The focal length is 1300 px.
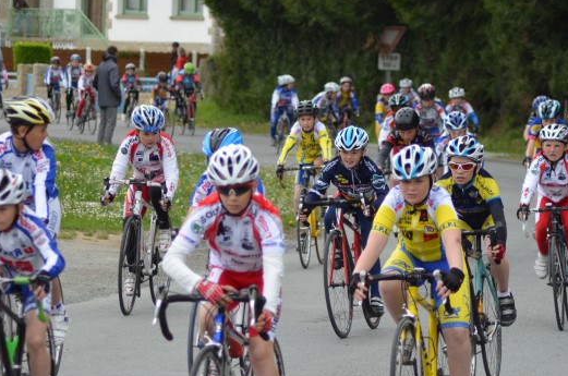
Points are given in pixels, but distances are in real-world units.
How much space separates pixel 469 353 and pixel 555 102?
8.98 metres

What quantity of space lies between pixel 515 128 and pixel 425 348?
28.6m

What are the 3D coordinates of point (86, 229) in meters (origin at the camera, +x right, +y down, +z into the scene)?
(-2.57, 0.54, 16.94)

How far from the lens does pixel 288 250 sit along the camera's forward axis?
1689 centimetres

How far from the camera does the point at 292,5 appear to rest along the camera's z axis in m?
40.5

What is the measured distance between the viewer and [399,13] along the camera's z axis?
37.5 metres

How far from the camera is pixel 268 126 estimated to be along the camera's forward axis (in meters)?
41.9

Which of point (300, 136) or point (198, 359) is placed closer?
point (198, 359)

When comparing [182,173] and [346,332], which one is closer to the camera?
[346,332]

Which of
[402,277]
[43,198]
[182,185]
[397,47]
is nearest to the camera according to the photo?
[402,277]

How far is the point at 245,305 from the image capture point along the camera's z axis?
7.05 m

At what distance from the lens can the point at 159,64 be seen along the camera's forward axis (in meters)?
58.3

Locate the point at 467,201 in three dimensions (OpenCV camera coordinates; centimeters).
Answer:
(146, 10, 1034)

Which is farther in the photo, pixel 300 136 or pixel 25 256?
pixel 300 136

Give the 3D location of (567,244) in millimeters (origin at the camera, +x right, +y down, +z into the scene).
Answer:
(2602, 520, 11908)

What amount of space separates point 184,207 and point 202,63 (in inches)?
1234

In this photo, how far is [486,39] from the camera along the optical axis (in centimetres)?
3675

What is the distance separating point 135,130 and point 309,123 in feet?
13.0

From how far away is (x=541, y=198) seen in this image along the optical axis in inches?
498

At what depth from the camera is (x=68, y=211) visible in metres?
17.8

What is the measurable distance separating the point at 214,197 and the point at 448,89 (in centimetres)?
3124

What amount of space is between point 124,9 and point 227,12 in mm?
16521

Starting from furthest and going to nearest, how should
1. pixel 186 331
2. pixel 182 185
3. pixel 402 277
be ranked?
pixel 182 185 → pixel 186 331 → pixel 402 277
